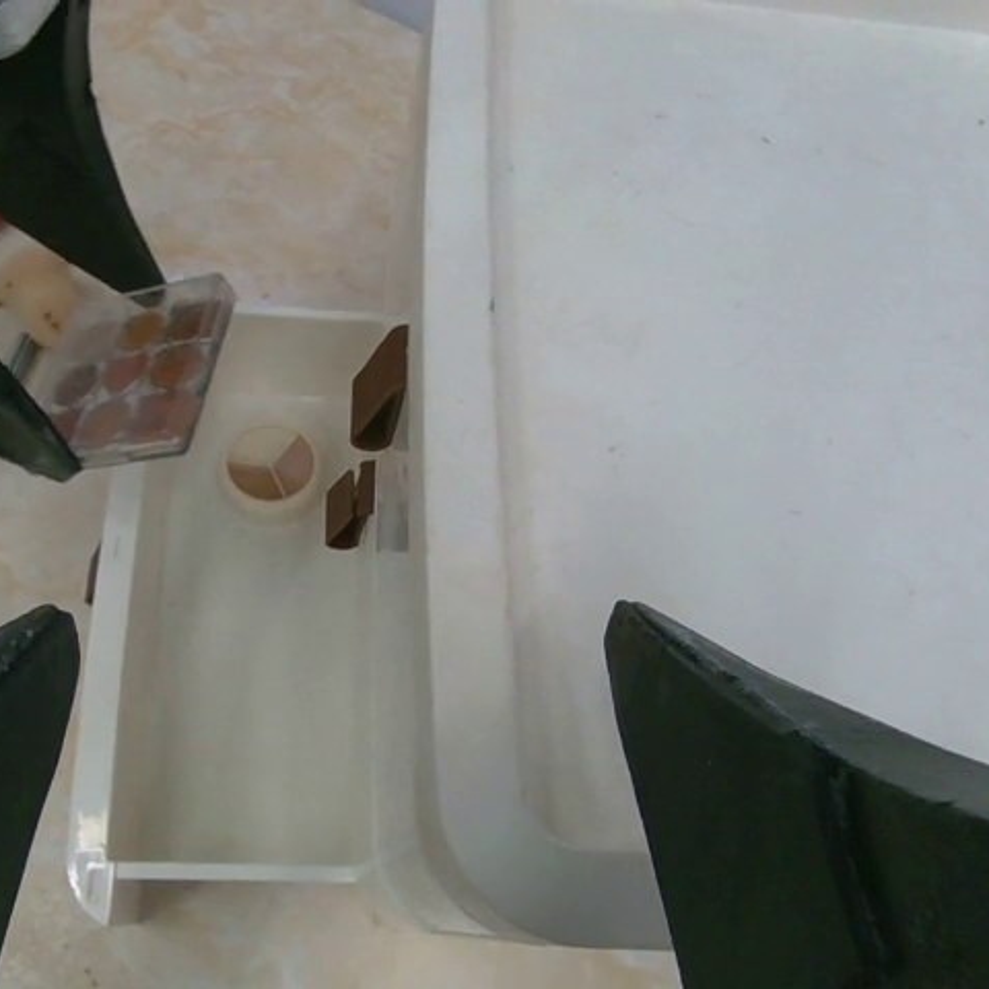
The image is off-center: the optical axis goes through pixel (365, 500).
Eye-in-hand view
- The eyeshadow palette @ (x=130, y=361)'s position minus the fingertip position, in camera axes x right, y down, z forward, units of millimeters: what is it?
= -76, -68, 155
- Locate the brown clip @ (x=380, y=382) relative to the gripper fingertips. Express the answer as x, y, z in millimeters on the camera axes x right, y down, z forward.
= 8, -52, 91
